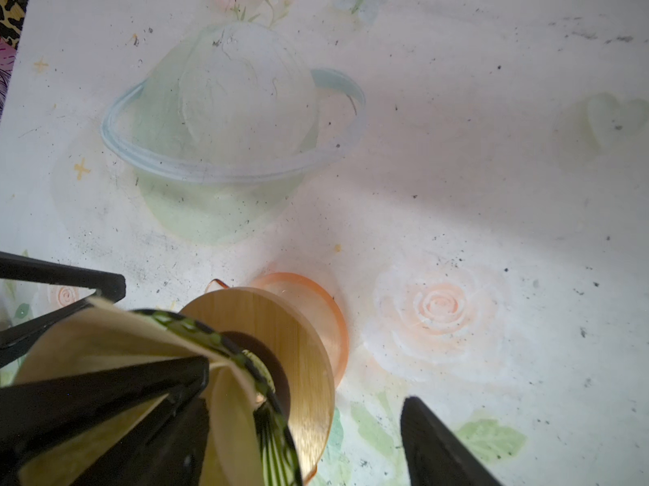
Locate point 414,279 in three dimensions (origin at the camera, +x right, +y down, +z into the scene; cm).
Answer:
(6.8, 2.7, 21.5)

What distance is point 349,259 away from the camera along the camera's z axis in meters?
0.225

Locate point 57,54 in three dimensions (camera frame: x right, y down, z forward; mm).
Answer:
(-309, -205, 302)

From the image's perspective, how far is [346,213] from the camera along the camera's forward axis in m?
0.228

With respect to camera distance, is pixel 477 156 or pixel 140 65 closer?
pixel 477 156

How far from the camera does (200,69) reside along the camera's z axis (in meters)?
0.262

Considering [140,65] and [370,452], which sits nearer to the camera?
[370,452]

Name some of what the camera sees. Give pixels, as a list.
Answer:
- pale brown paper coffee filter (100,337)

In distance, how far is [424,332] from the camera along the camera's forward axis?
211 mm

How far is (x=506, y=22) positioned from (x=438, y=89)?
59 millimetres

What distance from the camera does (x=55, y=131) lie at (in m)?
0.298

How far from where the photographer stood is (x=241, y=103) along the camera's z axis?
0.825 ft

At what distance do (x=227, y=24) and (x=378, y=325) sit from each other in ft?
0.950

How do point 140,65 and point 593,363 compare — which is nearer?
point 593,363

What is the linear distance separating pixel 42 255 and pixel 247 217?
0.267 metres

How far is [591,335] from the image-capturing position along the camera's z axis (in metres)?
0.192

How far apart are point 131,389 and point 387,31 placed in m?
0.273

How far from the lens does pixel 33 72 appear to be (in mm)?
309
